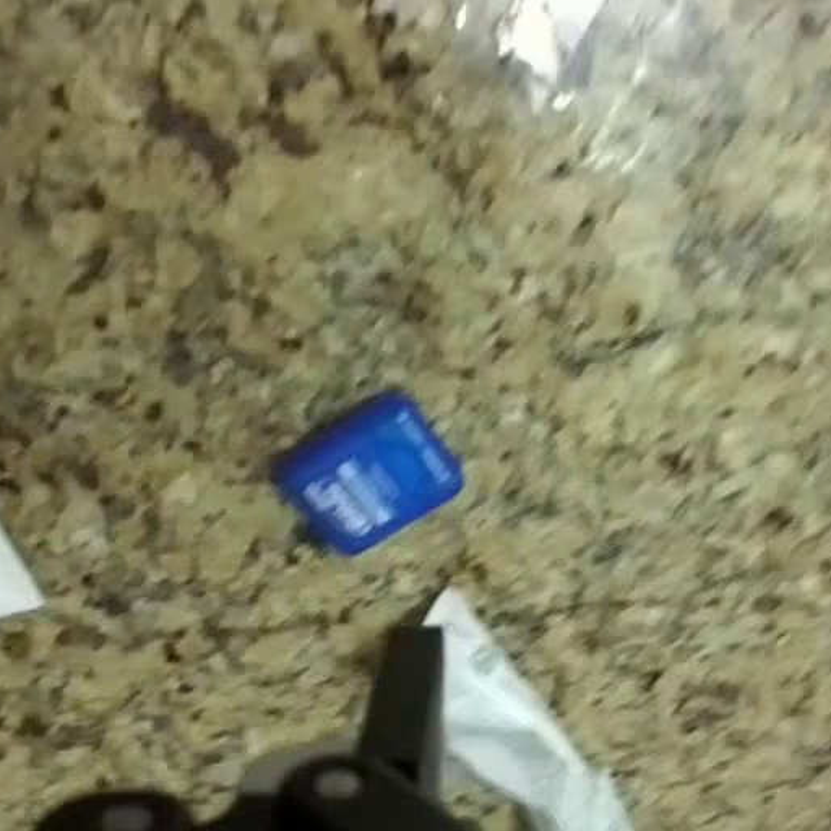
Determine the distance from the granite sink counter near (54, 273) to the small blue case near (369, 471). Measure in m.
0.109
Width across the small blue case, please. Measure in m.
0.052
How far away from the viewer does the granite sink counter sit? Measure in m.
0.350
